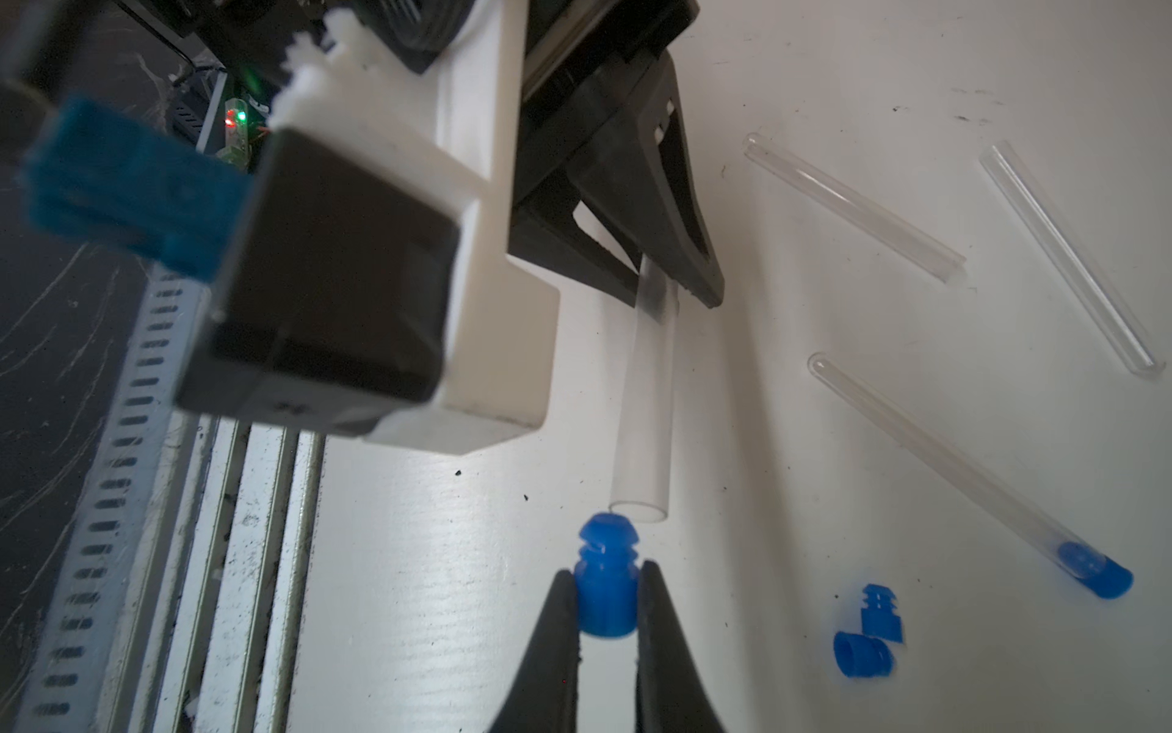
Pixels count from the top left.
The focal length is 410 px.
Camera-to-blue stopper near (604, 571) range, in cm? 8.8cm
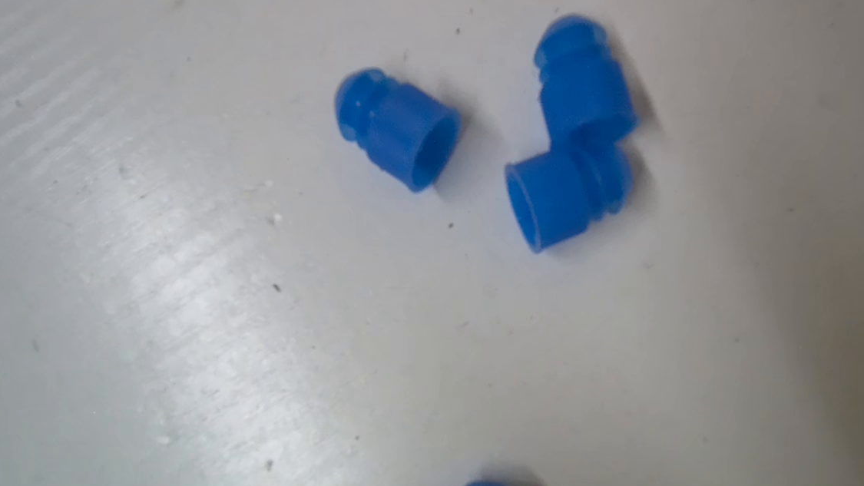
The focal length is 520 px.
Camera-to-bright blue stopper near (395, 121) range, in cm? 9.1cm
